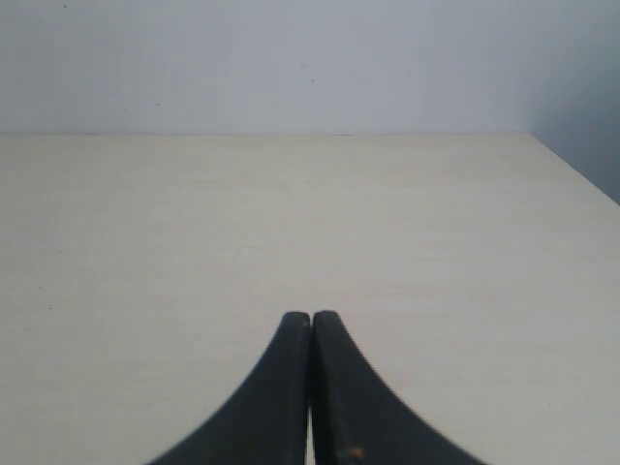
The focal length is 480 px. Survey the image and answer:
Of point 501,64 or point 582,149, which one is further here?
point 582,149

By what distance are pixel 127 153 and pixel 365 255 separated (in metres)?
0.33

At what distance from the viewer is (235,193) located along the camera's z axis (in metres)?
0.53

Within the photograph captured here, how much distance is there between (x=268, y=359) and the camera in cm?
9.1

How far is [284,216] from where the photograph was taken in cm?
49.3

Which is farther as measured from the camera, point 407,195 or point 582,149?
point 582,149

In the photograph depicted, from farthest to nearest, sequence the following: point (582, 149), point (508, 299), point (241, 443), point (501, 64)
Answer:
1. point (582, 149)
2. point (501, 64)
3. point (508, 299)
4. point (241, 443)

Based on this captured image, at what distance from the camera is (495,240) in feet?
1.57

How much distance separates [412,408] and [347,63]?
17.45 inches

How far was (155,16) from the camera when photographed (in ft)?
1.86

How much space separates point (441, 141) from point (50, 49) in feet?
1.70

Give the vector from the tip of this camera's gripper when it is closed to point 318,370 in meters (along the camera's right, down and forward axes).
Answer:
(0.000, -0.003, -0.026)

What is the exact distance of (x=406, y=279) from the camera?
42.1cm

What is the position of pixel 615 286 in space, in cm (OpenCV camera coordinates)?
(27.5, 6.5, 43.2)

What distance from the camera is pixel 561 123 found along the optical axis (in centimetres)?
70.8

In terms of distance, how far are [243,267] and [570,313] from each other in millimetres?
277

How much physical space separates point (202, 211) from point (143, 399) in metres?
0.22

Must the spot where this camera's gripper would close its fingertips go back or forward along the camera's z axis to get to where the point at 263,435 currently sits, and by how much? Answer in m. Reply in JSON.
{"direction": "back", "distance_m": 0.053}

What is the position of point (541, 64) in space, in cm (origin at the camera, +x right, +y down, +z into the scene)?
(31.1, -20.0, 64.5)

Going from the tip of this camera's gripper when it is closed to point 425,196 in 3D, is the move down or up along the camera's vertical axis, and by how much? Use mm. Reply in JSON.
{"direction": "up", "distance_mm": 54}

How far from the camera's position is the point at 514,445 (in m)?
0.30

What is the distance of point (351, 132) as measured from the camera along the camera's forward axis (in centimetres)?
67.8

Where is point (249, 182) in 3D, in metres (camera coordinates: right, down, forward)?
(-0.068, -0.036, 0.548)

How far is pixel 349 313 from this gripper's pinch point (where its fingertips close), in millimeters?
267

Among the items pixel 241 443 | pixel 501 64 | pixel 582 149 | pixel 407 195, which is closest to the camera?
pixel 241 443

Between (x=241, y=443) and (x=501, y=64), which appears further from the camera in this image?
(x=501, y=64)

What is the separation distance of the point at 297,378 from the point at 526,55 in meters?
0.67
